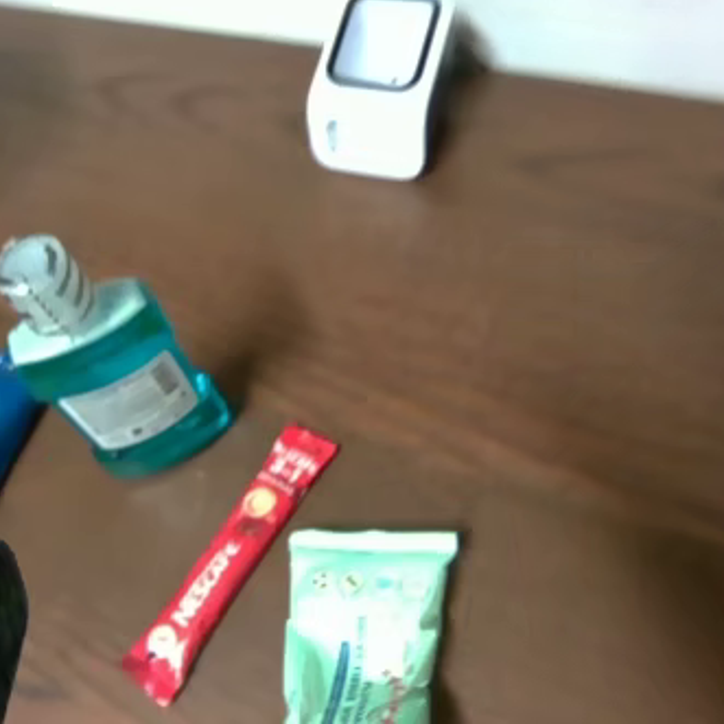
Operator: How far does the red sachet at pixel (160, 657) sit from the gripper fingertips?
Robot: From the fingertips, the distance to the red sachet at pixel (160, 657) comes to 30.6cm.
